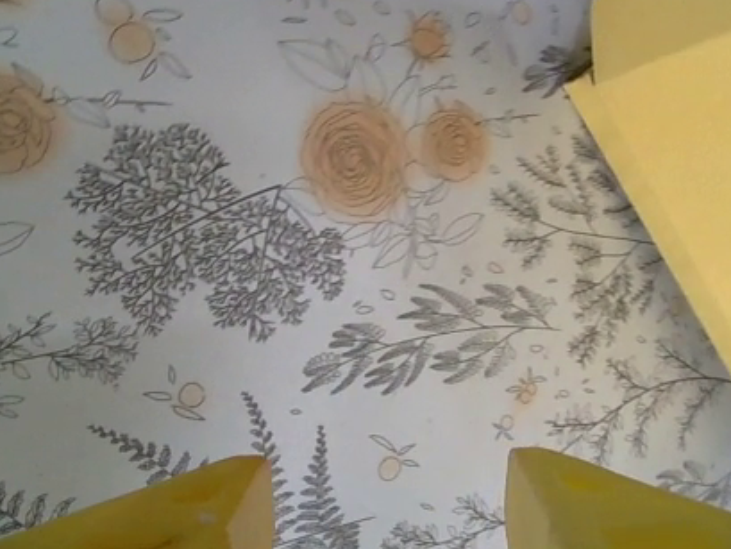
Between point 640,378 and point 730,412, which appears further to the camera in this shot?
point 730,412

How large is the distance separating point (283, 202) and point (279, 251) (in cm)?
1.5

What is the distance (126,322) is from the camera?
0.640ft

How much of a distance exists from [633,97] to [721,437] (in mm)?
177

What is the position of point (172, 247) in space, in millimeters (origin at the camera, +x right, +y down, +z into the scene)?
(-55, -8, 201)

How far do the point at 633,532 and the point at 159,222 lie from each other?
0.523ft

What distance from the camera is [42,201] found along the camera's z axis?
18.4 centimetres

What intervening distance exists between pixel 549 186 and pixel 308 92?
0.108 metres

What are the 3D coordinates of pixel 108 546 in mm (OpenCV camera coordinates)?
(-27, 28, 74)

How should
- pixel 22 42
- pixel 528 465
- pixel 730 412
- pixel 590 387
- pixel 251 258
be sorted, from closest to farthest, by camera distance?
pixel 528 465 → pixel 22 42 → pixel 251 258 → pixel 590 387 → pixel 730 412

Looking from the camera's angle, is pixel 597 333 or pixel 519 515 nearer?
pixel 519 515

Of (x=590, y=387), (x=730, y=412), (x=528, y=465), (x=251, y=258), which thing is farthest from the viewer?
(x=730, y=412)

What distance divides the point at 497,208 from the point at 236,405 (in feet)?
0.393

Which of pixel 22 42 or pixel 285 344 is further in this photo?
pixel 285 344

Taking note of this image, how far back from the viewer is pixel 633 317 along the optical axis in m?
0.298

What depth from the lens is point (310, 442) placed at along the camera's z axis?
223 mm

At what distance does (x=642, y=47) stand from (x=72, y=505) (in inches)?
8.93

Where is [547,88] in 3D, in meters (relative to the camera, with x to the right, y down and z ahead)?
(0.073, -0.075, 0.275)

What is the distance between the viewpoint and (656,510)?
0.240 feet

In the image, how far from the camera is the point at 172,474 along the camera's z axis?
0.202 m

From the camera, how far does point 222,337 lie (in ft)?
0.685

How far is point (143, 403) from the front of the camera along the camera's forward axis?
0.198m

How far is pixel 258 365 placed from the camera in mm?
214
